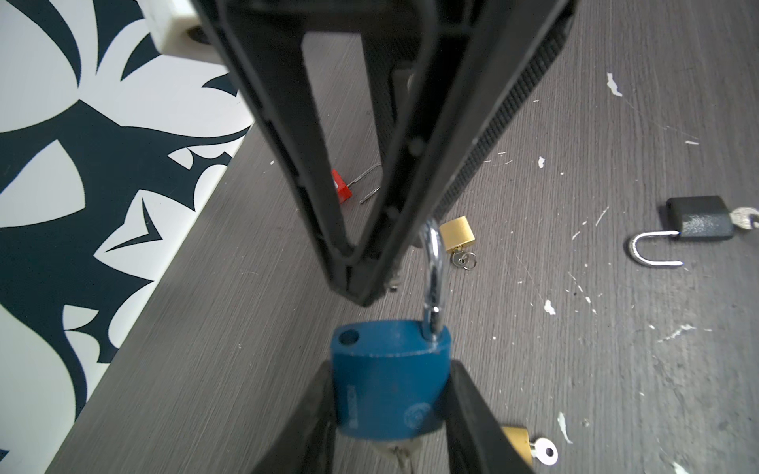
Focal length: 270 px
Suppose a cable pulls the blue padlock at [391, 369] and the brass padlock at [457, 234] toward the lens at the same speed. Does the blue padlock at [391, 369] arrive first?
yes
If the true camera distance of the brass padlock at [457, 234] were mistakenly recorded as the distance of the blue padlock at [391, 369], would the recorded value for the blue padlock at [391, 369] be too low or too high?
too high
